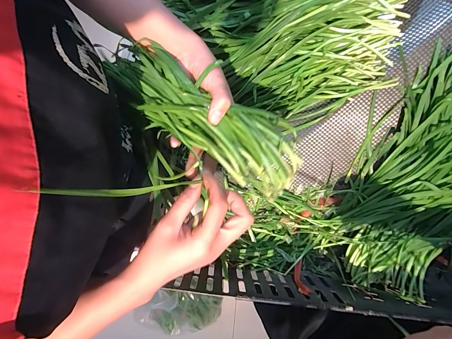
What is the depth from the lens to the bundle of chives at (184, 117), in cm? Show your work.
Opposite edges: (105, 61), (294, 176)
Real size parallel to the image plane ≈ 27.4 cm
Size in the image = √((294 − 105)² + (176 − 61)²) = 221 px
Focal length ≈ 240 px
Depth = focal length × real size / size in the image = 240 × 27.4 / 221 = 29.8 cm
